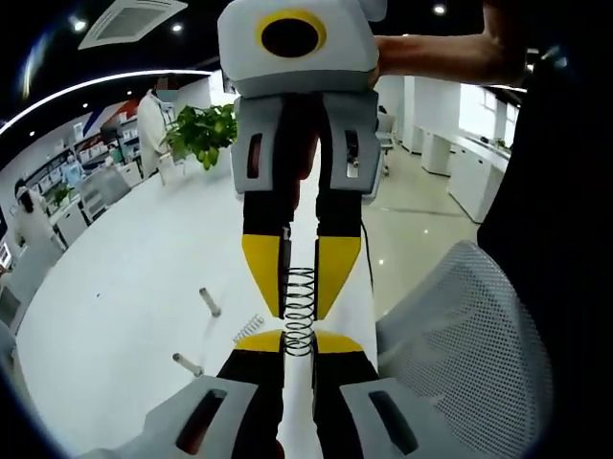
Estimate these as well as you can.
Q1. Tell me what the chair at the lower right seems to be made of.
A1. Its back seems to be a light grey mesh, probably a woven synthetic fabric.

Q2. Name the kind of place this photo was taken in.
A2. An office or lab-like workspace

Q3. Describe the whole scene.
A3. Two yellow-tipped grippers meet over a white table, with a coil spring held between their tips. Another spring and two small cylindrical pieces lie on the table, and a leafy green plant stands farther back. Behind it all is a bright room with shelves, white cabinets and a few people.

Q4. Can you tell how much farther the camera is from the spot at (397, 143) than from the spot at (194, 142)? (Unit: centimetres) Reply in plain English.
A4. 376.0 centimeters behind.

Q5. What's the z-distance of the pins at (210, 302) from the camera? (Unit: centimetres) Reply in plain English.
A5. It's 26.1 centimeters away.

